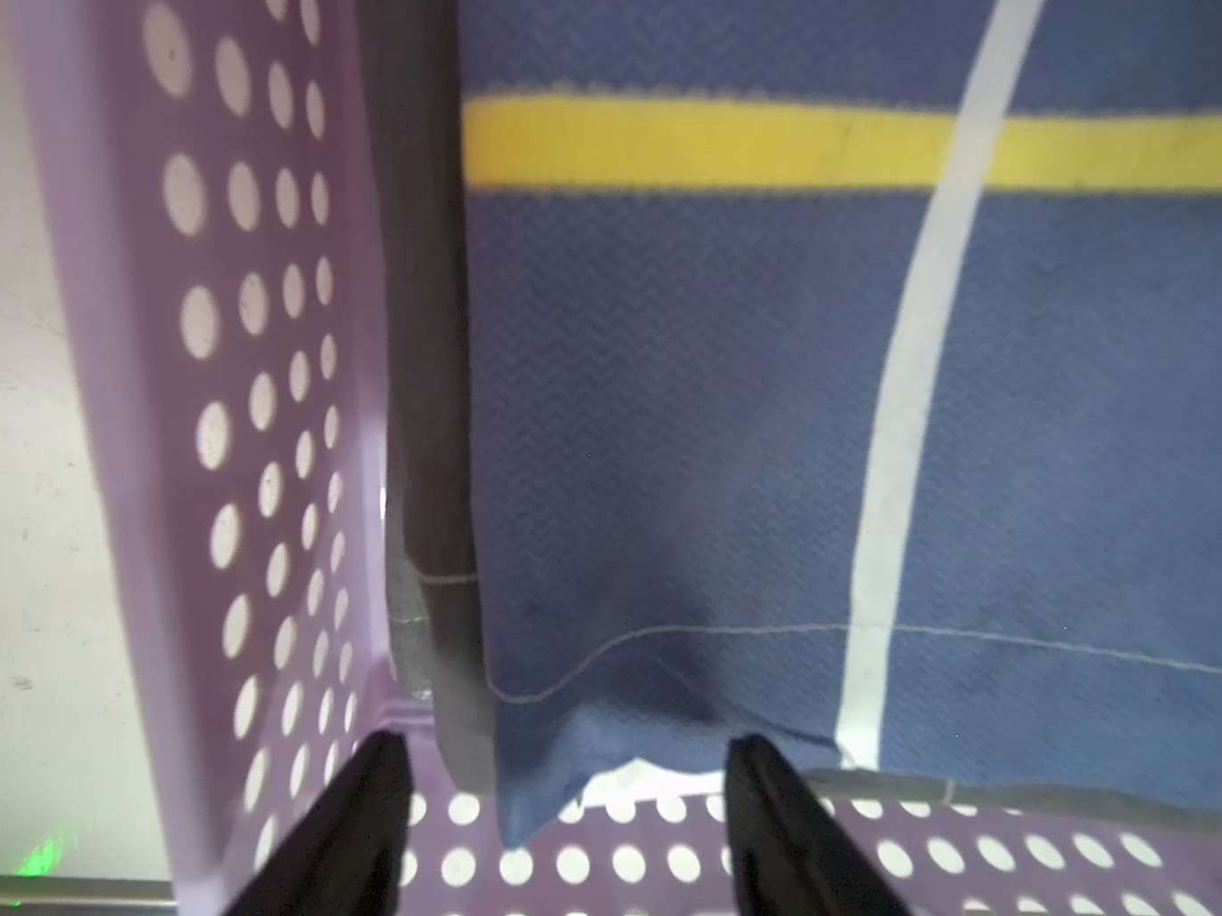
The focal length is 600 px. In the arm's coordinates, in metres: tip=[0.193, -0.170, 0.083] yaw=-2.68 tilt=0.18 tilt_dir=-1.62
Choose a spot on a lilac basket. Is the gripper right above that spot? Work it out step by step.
Lilac basket: at (263, 694)
Going straight down, the gripper lands at: (559, 733)
Gap right in the image ≈ -0.051 m
Gap up in the image ≈ 0.006 m
Image right, in the arm's axes = (cos(yaw), sin(yaw)) = (cos(-2.68), sin(-2.68)) = (-0.895, -0.445)
Image up, in the arm's axes = (-sin(yaw), cos(yaw)) = (0.445, -0.895)
Move = gap right × image right + gap up × image up = -0.051 × (-0.895, -0.445) + 0.006 × (0.445, -0.895) = (0.048, 0.017) m
New position = tip + move = (0.193, -0.170) + (0.048, 0.017) = (0.241, -0.153) m
Length of the move = √(0.048² + 0.017²) = 0.051 m
Lined up (within 0.02 m)? 0.051 ≥ 0.02, so no
